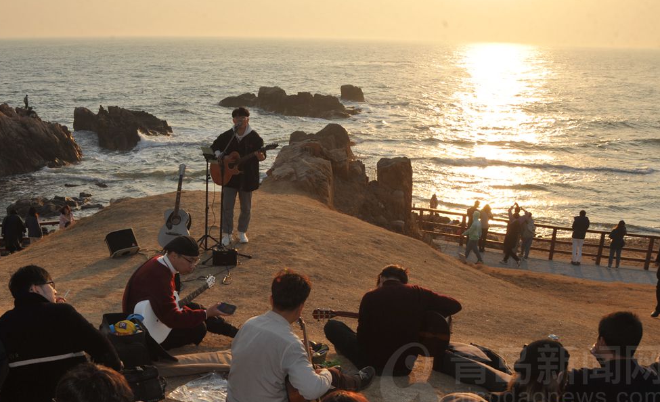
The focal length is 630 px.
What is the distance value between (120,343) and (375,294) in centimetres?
220

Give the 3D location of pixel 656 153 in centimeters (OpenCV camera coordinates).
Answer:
(2561, -375, 4970)

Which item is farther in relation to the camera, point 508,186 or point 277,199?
point 508,186

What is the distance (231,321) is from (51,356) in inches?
129

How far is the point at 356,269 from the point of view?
1091 cm

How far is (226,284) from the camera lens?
8954 mm

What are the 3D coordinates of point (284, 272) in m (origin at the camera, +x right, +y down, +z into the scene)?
(-0.31, 0.48, 4.27)

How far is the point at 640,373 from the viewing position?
4186 millimetres

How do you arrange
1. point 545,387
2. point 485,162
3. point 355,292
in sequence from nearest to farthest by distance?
1. point 545,387
2. point 355,292
3. point 485,162

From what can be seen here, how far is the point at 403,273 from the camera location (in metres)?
5.57

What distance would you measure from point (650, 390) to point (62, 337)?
13.0 ft

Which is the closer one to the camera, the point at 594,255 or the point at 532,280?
the point at 532,280

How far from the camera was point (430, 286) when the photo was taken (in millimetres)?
10907

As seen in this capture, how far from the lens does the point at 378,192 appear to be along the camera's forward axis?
64.1ft

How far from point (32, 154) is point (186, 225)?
3023 centimetres

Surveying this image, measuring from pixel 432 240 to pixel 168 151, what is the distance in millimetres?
28559

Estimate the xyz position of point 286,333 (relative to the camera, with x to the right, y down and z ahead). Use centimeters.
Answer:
(-28, 85, 408)

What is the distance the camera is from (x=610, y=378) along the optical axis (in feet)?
13.6

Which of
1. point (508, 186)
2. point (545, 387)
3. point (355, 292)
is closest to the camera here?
point (545, 387)

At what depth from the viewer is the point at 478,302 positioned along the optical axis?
10.3m

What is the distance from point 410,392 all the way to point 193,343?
7.52 ft

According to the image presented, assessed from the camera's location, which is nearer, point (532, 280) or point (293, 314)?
point (293, 314)

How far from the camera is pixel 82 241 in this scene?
39.3ft
